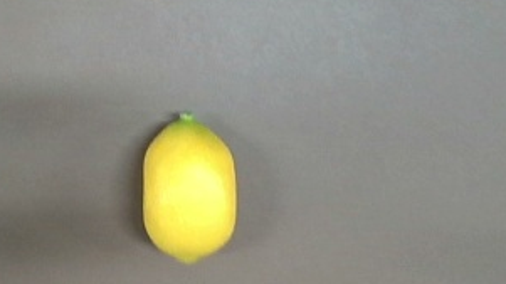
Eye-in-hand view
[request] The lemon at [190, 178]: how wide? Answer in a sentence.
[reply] The width across the lemon at [190, 178] works out to 5.4 cm.
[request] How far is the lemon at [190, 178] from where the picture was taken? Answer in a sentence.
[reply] From the viewpoint of this photo, the lemon at [190, 178] is 38.1 cm away.
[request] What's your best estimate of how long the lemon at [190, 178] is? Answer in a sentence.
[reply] The true length of the lemon at [190, 178], not its pixel size, is 9.2 cm.
